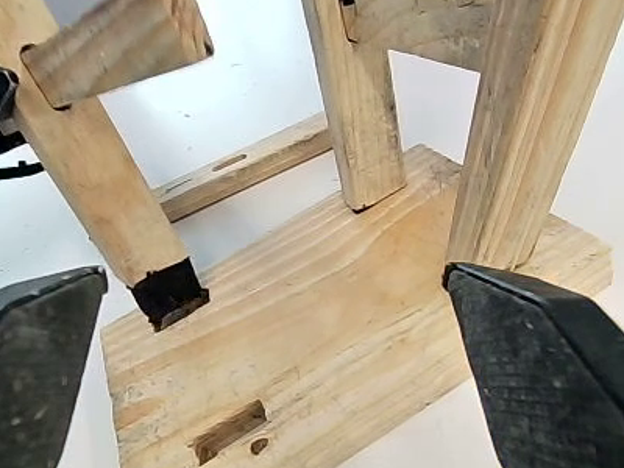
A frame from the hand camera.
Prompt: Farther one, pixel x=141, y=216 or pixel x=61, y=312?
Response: pixel x=141, y=216

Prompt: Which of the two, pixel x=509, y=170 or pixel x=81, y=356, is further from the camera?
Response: pixel x=509, y=170

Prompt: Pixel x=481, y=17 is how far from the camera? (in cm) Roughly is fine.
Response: 17

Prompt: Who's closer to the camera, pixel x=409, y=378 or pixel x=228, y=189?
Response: pixel x=409, y=378

